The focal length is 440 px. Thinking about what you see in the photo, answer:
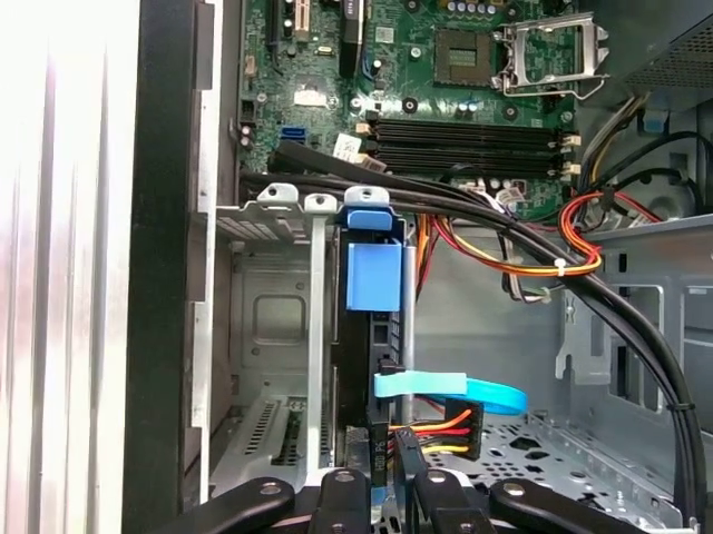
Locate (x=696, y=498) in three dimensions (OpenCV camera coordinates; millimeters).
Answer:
(141, 94, 181)

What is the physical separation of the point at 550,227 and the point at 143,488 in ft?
0.956

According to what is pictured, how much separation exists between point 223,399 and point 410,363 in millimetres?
150

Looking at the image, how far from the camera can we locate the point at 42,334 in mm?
310

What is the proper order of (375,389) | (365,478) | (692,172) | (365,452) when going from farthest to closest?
(692,172) > (375,389) > (365,452) > (365,478)

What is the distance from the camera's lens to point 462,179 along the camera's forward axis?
315 millimetres

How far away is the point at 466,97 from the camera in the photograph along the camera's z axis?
32.0 cm

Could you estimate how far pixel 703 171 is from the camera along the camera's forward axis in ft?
1.099

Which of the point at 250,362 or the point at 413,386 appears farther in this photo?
the point at 250,362

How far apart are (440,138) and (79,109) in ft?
0.855

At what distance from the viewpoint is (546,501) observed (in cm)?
10.2

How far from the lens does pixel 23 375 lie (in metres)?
0.308

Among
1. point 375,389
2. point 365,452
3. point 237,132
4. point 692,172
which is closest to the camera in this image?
point 365,452

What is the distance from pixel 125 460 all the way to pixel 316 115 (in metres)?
0.245

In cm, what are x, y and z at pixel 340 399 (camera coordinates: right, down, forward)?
(-0.6, 5.1, 17.4)

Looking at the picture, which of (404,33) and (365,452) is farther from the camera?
(404,33)

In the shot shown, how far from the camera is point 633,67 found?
0.915ft

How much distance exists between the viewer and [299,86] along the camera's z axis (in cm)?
31.1

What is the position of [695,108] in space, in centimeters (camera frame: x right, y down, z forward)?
(26.9, -13.0, 34.5)

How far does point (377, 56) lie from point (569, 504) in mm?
303

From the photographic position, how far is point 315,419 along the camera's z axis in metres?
0.172

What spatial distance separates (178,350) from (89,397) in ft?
0.711

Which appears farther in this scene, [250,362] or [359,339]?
[250,362]
